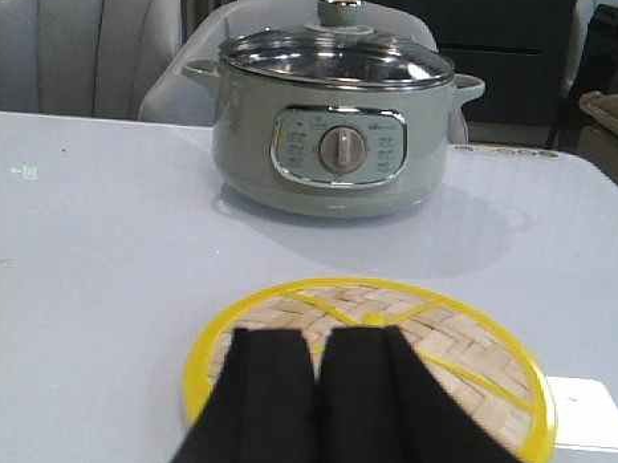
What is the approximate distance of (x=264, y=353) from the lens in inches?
4.34

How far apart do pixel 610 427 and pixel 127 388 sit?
0.287m

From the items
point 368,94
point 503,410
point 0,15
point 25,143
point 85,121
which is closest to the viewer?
point 503,410

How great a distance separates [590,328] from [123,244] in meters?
0.379

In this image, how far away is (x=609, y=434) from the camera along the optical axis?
391 mm

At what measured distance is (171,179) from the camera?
2.307ft

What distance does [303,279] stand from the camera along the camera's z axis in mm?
528

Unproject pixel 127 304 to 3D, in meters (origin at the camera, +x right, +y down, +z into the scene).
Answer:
(-0.131, 0.053, 0.479)

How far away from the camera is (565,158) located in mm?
873

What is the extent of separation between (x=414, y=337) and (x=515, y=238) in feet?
0.894

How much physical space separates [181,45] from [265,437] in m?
1.404

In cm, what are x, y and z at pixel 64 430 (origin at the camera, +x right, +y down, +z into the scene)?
(-13.2, 10.7, 36.2)

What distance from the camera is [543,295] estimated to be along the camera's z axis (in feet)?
1.753

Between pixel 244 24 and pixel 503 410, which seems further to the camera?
pixel 244 24

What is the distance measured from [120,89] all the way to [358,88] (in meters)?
1.075

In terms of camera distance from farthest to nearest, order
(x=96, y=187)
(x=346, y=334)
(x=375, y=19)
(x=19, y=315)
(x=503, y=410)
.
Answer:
(x=375, y=19) > (x=96, y=187) > (x=19, y=315) > (x=503, y=410) > (x=346, y=334)

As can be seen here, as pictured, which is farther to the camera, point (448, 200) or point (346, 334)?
point (448, 200)

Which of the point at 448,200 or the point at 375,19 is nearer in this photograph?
the point at 448,200

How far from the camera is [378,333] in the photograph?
0.117 metres

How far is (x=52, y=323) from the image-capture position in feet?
1.482

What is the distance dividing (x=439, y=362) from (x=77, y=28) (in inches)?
55.79

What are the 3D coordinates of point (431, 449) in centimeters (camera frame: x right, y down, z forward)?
(1.5, 2.7, 8.3)

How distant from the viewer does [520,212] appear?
2.259 ft
